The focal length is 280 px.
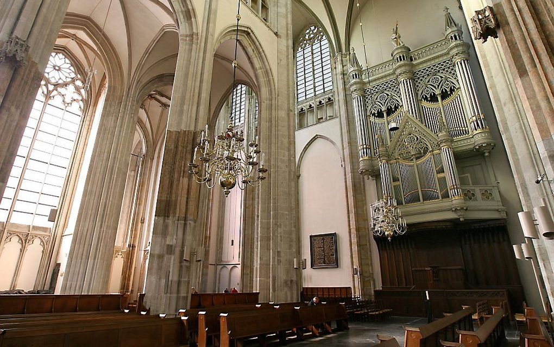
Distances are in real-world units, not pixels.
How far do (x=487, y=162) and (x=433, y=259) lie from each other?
448 cm

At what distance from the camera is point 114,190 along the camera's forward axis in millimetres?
11234

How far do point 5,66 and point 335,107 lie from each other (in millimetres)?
14125

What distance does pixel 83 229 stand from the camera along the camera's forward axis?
1030 centimetres

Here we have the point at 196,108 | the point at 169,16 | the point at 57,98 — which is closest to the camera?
the point at 196,108

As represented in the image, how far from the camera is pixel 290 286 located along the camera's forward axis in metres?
8.74

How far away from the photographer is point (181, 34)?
8109 millimetres

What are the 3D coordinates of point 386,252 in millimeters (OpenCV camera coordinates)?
(4921, 3511, 12641)

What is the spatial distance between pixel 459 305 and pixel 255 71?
11.1m

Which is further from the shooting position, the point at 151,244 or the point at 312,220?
the point at 312,220

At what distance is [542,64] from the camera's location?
3.58 m

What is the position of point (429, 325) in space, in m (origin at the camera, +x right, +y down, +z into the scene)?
(1.75, 1.73, 3.22)

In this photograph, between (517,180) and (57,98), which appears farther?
(57,98)

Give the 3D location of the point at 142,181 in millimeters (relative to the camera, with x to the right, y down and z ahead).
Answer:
(-8579, 537, 18031)

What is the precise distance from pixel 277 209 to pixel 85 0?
10506 millimetres

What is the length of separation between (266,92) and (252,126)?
6.61 m

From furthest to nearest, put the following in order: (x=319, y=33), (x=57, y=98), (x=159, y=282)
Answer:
(x=319, y=33) > (x=57, y=98) > (x=159, y=282)

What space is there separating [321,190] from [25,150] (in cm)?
1438

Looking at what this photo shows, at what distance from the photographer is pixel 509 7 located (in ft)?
13.2

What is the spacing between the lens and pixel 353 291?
1307 cm

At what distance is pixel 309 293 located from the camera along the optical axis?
566 inches

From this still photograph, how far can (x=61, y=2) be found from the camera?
217 inches

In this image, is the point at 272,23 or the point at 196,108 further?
the point at 272,23
